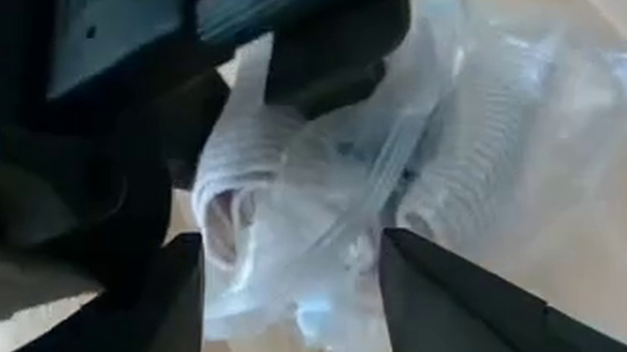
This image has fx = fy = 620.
How far would I have to move to get from point (452, 234) to point (155, 79) in a straight line in cm? Tell me briefly.
About 8.4 cm, straight-line.
depth of point (585, 220)
Give it in cm. Tell me briefly.
It's 21.2 cm away.
Give me the range from the camera to point (452, 234). Give it in cm. Tell me briefly.
The depth is 14.1 cm.
distance from point (555, 2) to point (471, 339) in cm? Tell me briefly.
My estimate is 21.2 cm.
From the camera, how far is point (316, 66) in cm? Tell me briefly.
Looks like 11.3 cm.
